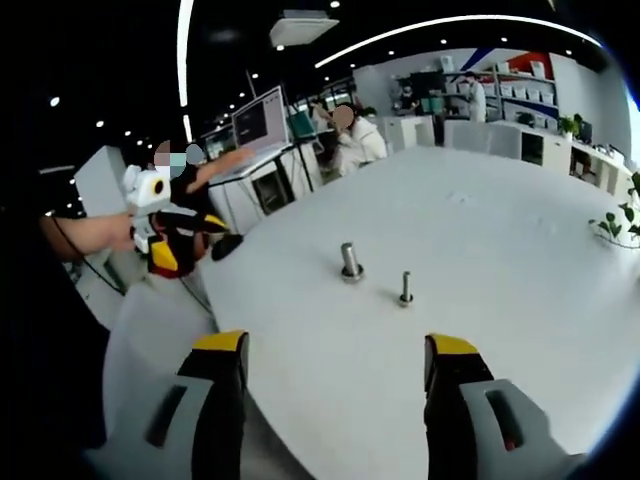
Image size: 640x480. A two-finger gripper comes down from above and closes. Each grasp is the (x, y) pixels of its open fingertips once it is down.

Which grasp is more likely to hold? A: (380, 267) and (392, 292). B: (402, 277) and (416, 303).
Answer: B

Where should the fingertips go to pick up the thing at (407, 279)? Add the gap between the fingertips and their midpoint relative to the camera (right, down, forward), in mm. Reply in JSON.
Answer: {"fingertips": [[393, 280], [421, 302]], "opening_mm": 55, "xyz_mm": [104, 59, 260]}

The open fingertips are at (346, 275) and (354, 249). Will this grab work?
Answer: Yes

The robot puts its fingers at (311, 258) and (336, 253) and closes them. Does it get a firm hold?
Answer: No

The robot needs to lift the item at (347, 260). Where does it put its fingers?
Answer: [[338, 264], [363, 259]]

